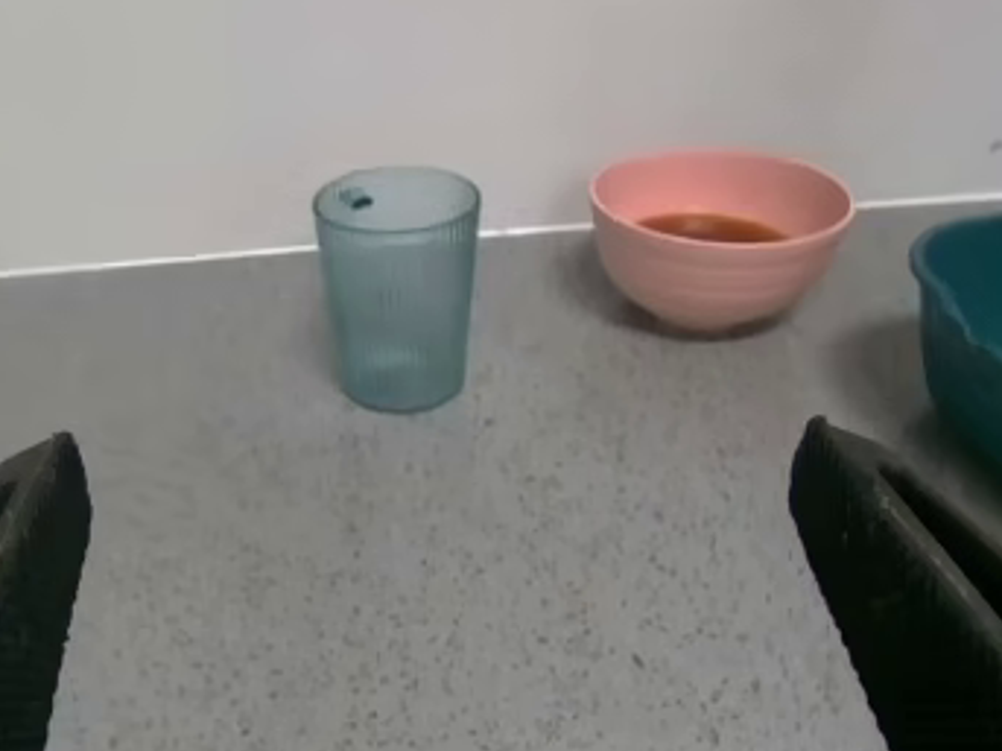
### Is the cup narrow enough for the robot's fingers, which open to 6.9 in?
yes

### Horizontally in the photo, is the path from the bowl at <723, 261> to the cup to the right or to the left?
left

